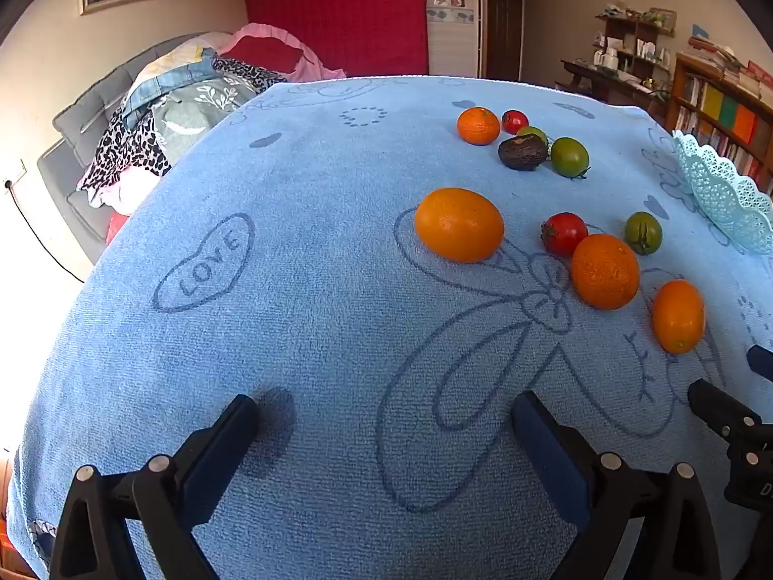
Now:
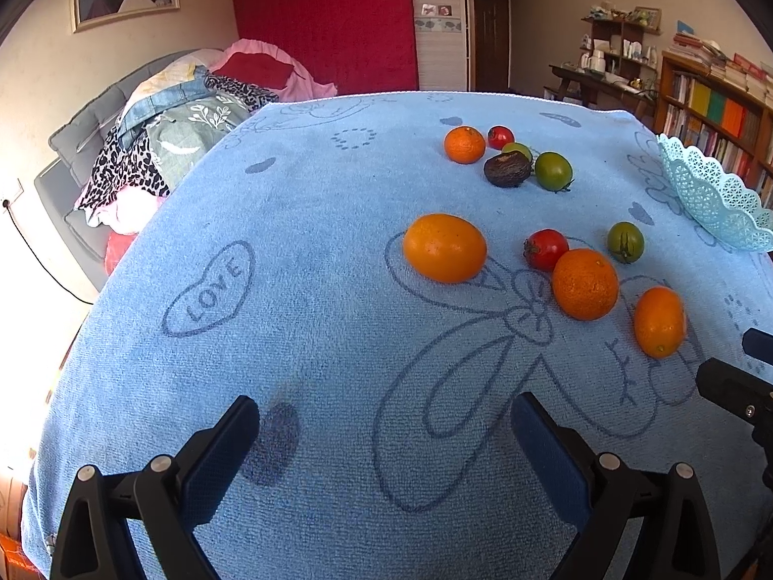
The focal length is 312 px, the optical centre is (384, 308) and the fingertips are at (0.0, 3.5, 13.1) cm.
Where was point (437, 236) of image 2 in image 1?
[452, 210]
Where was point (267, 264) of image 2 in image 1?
[267, 238]
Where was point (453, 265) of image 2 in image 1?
[468, 243]
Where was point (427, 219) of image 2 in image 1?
[442, 192]
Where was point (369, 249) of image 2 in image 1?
[377, 224]
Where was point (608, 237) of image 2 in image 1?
[625, 227]
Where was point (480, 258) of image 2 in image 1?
[497, 237]
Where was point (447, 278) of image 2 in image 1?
[461, 256]
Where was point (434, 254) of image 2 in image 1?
[448, 230]
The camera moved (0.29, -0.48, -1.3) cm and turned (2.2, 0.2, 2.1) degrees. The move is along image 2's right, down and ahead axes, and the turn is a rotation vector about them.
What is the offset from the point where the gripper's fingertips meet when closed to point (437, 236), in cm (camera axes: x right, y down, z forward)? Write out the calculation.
Match in image 1: (452, 210)
Lens distortion: too large to triangulate
Estimated depth: about 15.0 cm
Right of the camera = (x - centre x) * depth / focal length = (437 - 384) * 15.0 / 312 = 2.5 cm
Down from the camera = (y - centre y) * depth / focal length = (236 - 308) * 15.0 / 312 = -3.5 cm
From the fingertips = (right, down, depth) - fingertips = (2.5, -3.5, 15.0) - (0.0, 3.5, 13.1) = (2.5, -7.0, 1.9) cm
Between the fingers? no
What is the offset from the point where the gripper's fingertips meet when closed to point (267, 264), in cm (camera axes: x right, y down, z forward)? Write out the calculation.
Match in image 1: (267, 238)
Lens distortion: small
With the camera's turn undone = (267, 238) rotated by (-2.2, -0.2, -2.1) degrees = (264, 255)
Parallax in y = 255 - 264 = -9 px, too small to triangulate
Estimated depth: about 18.5 cm
Right of the camera: about -7.3 cm
Down from the camera: about -2.7 cm
From the fingertips = (right, down, depth) - fingertips = (-7.3, -2.7, 18.5) - (0.0, 3.5, 13.1) = (-7.3, -6.2, 5.4) cm
Between the fingers? no
